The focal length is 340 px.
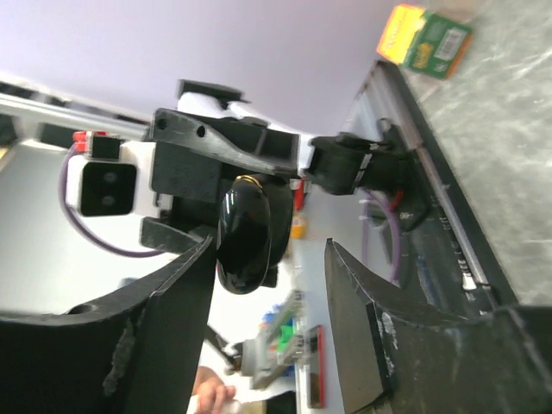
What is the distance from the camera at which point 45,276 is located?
2.384m

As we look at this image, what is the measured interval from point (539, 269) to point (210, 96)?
50.7 centimetres

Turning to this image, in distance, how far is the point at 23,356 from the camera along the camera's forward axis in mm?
45

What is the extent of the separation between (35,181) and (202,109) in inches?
117.60

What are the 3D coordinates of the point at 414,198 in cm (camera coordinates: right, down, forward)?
(19.0, -0.9, 48.7)

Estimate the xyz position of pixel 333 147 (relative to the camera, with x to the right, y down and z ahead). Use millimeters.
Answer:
(71, -80, 474)

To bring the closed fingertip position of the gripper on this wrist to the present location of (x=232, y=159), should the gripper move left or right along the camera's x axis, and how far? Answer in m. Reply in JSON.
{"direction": "left", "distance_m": 0.023}

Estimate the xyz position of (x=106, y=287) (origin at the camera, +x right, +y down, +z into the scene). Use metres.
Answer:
(-1.271, 0.596, 2.433)

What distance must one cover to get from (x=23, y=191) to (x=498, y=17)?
3.304m

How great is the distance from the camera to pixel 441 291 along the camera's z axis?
1.335 ft

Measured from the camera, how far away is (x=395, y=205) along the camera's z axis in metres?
0.528

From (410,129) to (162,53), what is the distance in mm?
514

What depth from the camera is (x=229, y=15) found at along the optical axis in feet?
2.093

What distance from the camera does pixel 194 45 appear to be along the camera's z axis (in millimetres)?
680

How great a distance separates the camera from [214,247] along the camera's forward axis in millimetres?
145

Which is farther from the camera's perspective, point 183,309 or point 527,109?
point 527,109

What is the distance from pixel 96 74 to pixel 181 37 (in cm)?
21.8

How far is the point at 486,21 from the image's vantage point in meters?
0.423

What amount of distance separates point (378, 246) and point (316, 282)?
0.924ft

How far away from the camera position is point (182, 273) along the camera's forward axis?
0.102 meters

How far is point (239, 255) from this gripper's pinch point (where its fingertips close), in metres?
0.014

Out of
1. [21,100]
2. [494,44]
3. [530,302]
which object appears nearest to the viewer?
[530,302]

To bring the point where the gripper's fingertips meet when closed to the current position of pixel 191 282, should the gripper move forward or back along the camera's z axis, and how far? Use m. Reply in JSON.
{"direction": "back", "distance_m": 0.040}

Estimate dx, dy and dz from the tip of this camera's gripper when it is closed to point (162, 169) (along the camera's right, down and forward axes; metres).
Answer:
(-0.082, -0.044, 0.097)

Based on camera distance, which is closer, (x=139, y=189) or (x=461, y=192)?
(x=139, y=189)

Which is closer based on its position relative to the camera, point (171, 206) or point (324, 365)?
point (171, 206)

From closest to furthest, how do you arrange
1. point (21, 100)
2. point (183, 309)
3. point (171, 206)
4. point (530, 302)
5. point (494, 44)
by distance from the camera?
point (183, 309)
point (171, 206)
point (530, 302)
point (494, 44)
point (21, 100)
